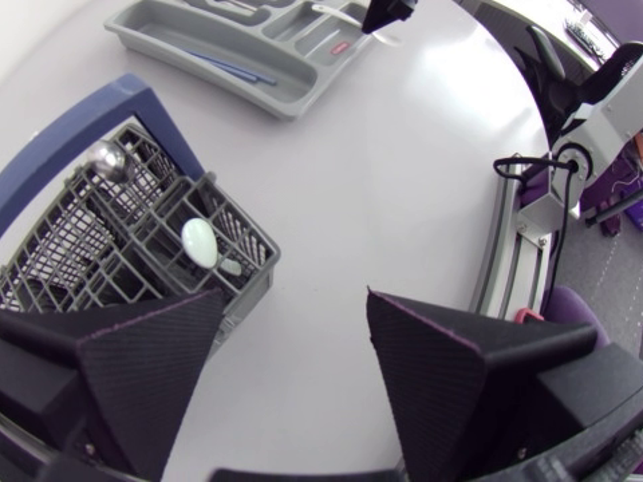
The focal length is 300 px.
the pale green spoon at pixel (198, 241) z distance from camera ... 133 millimeters
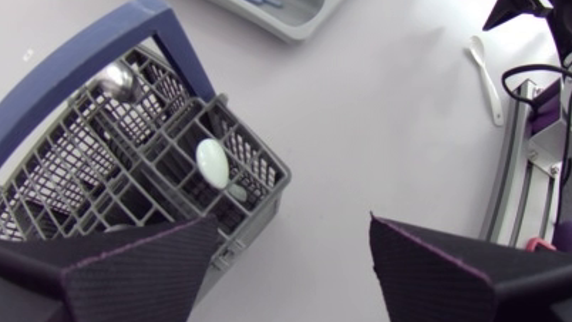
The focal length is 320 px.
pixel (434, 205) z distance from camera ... 301 millimeters
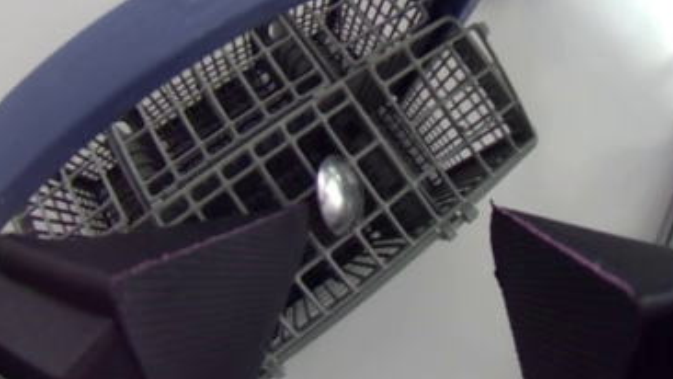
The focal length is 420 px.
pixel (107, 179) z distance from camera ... 161 millimeters
